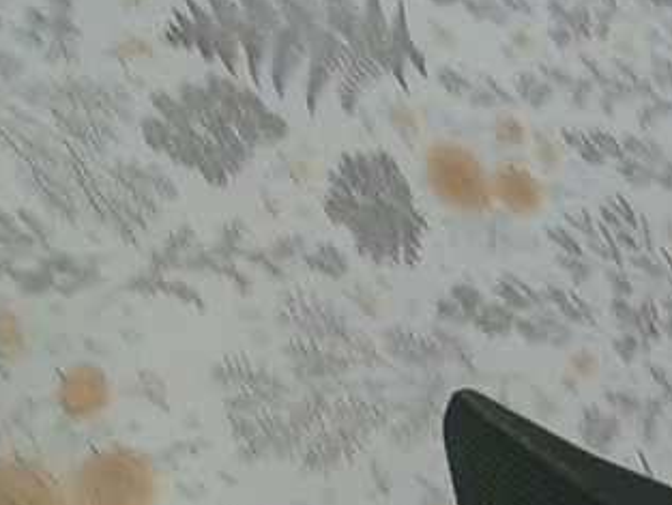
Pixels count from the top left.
<question>Depth of the spot at pixel (76,276) from the viewer? Use a full sentence.</question>
<answer>The z-distance from the camera to the spot at pixel (76,276) is 33.2 centimetres.</answer>
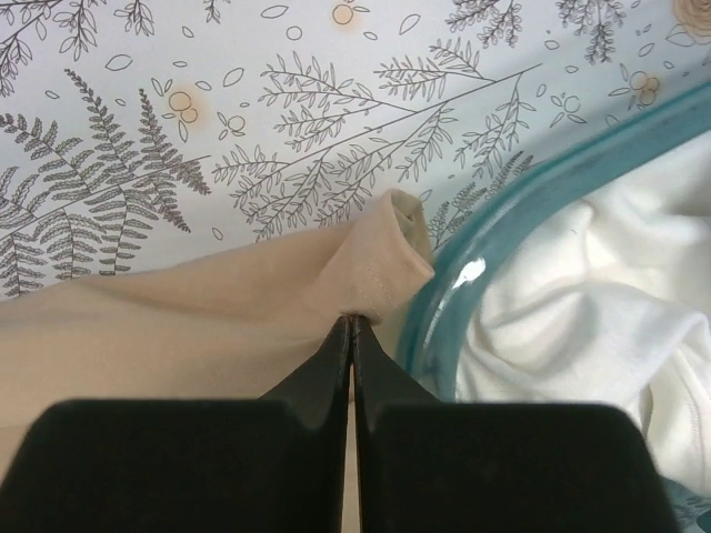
<question>Depth of the spot at pixel (532,154) from the viewer? Use a full sentence.</question>
<answer>The z-distance from the camera to the spot at pixel (532,154) is 21.1 centimetres.</answer>
